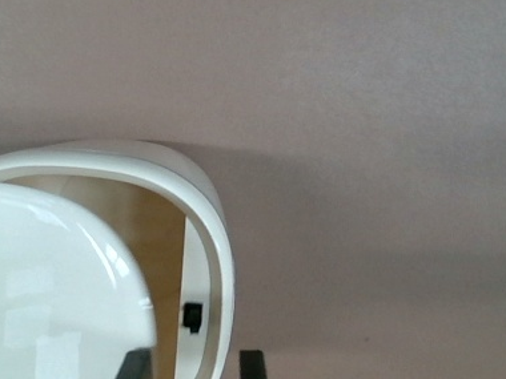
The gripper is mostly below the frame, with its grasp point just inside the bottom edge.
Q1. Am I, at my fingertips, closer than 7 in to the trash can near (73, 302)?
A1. yes

